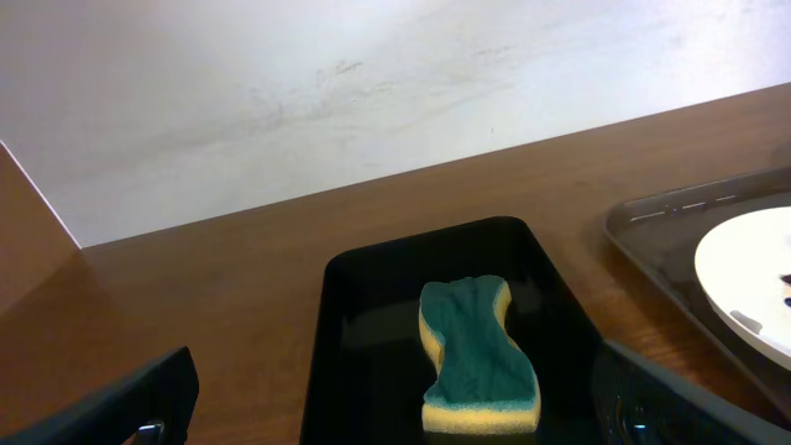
[request] To get the sponge at pixel [482, 399] over to the bright white plate at pixel [743, 255], would it have to go right or left in the image?
[reply] Right.
[request] Toward the sponge at pixel [482, 399], does the bright white plate at pixel [743, 255] need to move up or down in the image?
[reply] Down.
